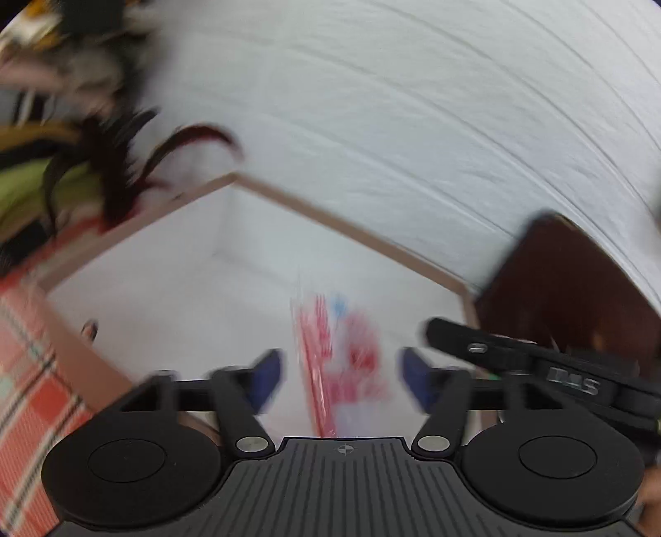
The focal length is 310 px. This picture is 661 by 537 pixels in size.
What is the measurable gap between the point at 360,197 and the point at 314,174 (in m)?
0.055

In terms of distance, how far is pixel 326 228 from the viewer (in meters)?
0.338

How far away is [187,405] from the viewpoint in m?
0.077

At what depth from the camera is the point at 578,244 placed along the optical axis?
0.277 metres

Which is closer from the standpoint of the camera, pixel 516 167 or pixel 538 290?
pixel 516 167

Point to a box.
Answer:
[331,221]

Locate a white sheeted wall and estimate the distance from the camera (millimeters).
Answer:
[413,103], 259 millimeters

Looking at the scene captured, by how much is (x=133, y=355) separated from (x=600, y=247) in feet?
1.661

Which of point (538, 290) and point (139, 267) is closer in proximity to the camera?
point (139, 267)

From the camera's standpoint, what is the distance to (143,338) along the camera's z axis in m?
0.234

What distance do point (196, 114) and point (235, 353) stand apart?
10.68 inches

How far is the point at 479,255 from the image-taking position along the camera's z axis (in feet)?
1.070

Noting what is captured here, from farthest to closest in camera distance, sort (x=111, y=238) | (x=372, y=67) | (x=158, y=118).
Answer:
(x=158, y=118) → (x=372, y=67) → (x=111, y=238)

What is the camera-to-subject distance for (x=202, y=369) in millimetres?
246

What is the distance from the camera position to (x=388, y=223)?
32.9 centimetres

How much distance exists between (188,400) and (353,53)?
308mm

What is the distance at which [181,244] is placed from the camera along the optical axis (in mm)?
269

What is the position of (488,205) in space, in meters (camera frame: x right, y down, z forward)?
(0.154, -0.080, 0.296)

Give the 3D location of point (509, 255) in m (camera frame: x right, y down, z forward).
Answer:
(0.191, -0.029, 0.317)
